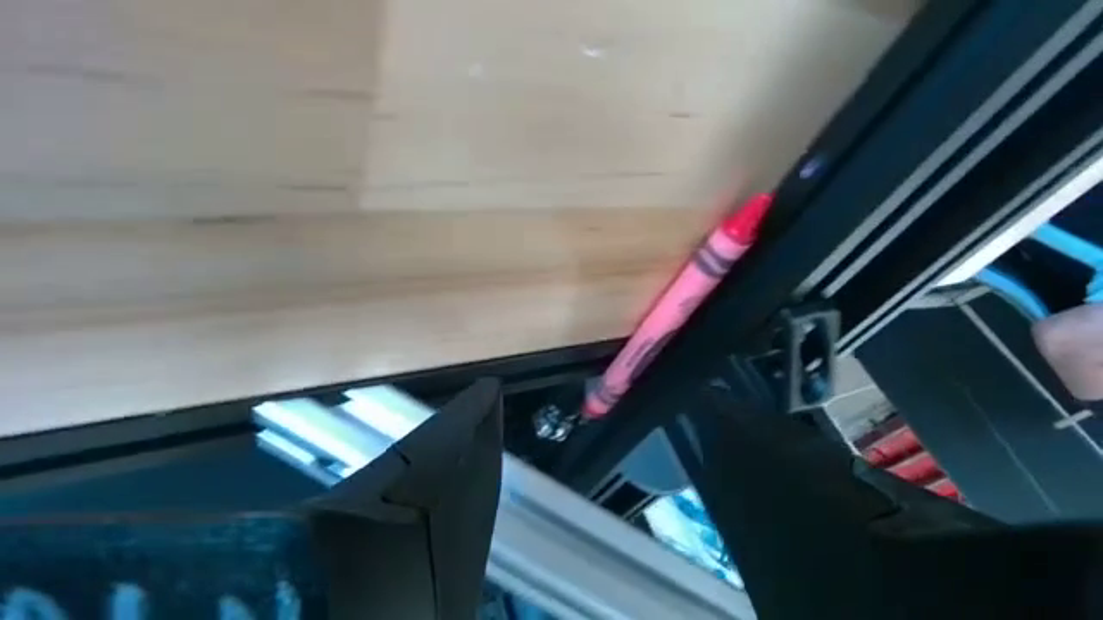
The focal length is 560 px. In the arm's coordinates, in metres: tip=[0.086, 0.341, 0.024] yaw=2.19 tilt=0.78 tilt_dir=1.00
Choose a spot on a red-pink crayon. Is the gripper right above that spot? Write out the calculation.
Red-pink crayon: pixel (679, 310)
Where the gripper would land: (556, 270)
Gap right in the picture: about 0.032 m
Gap up in the picture: about -0.027 m
Picture right, in the arm's axes = (cos(yaw), sin(yaw)) = (cos(2.19), sin(2.19)) = (-0.580, 0.814)
Picture up, in the arm's axes = (-sin(yaw), cos(yaw)) = (-0.814, -0.580)
Move = gap right * picture right + gap up * picture up = 0.032 * (-0.580, 0.814) + (-0.027) * (-0.814, -0.580) = (0.003, 0.042) m
Target = tip + move = (0.086, 0.341) + (0.003, 0.042) = (0.089, 0.383) m
Length of the move = sqrt(0.003^2 + 0.042^2) = 0.042 m
Lined up (within 0.02 m)? 0.042 >= 0.02, so no
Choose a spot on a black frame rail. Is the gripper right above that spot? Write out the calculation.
Black frame rail: pixel (862, 205)
Where the gripper would land: (556, 270)
Gap right in the picture: about 0.064 m
Gap up in the picture: about 0.012 m
Picture right, in the arm's axes = (cos(yaw), sin(yaw)) = (cos(2.19), sin(2.19)) = (-0.580, 0.814)
Picture up, in the arm's axes = (-sin(yaw), cos(yaw)) = (-0.814, -0.580)
Move = gap right * picture right + gap up * picture up = 0.064 * (-0.580, 0.814) + 0.012 * (-0.814, -0.580) = (-0.047, 0.045) m
Target = tip + move = (0.086, 0.341) + (-0.047, 0.045) = (0.039, 0.386) m
Length of the move = sqrt((-0.047)^2 + 0.045^2) = 0.065 m
Lined up (within 0.02 m)? 0.065 >= 0.02, so no
